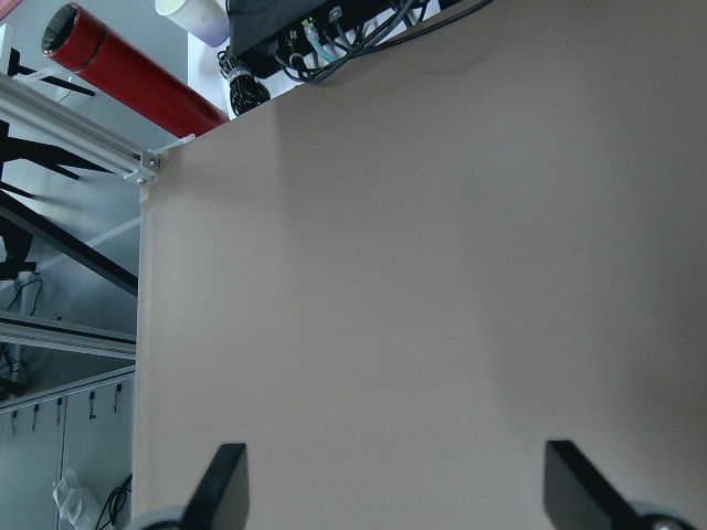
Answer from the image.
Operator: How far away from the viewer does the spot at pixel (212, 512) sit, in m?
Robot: Around 0.106 metres.
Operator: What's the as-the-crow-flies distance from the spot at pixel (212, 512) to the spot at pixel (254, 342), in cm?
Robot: approx 43.5 centimetres
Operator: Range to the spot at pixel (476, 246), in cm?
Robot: I'd estimate 41.1 centimetres.
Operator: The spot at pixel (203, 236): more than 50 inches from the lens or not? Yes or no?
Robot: no
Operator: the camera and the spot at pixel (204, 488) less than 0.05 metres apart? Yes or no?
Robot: no
